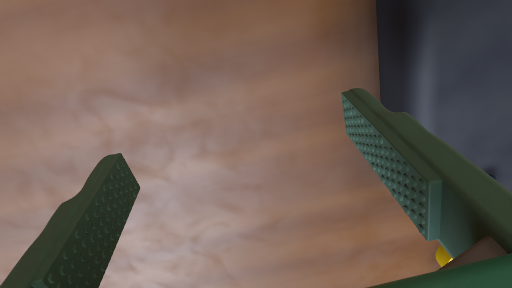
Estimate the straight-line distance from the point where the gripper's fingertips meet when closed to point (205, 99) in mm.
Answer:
58

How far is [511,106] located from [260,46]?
0.437ft

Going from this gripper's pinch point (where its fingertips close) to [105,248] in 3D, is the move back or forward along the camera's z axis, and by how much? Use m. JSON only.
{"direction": "back", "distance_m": 0.032}

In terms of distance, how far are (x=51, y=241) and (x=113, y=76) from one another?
11.2 centimetres

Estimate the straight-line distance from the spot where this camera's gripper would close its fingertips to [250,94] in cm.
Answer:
5.6

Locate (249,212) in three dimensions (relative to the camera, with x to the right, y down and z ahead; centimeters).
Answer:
(-0.5, 5.4, 23.9)

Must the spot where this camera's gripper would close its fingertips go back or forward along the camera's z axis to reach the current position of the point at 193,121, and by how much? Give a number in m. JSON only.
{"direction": "forward", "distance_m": 0.052}

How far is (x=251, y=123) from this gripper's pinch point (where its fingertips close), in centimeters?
5.8

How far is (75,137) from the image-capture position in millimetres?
198

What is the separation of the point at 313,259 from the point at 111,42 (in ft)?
0.754

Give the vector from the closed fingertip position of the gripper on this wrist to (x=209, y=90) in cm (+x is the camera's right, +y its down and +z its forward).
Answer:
(-1.9, -3.3, 4.3)

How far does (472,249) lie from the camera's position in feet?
0.204

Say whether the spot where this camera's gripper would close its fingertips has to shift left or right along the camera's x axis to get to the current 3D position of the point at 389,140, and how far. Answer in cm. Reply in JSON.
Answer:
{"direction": "right", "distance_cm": 5.2}

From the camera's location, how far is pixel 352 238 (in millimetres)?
262

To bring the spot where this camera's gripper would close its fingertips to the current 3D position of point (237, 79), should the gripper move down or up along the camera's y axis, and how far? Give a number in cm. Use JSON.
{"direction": "up", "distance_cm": 3.9}

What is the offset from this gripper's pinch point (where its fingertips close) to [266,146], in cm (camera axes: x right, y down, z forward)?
(1.7, 0.2, 6.6)

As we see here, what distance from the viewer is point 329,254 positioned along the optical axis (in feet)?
0.885

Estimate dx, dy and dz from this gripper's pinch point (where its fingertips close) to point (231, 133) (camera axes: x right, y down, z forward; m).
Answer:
(-0.006, -0.007, 0.059)

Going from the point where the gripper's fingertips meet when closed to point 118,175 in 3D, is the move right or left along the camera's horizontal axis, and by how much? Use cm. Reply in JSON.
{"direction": "left", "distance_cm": 5.1}

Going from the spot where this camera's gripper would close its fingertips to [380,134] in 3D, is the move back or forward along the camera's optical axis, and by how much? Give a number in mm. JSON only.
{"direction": "back", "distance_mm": 44}
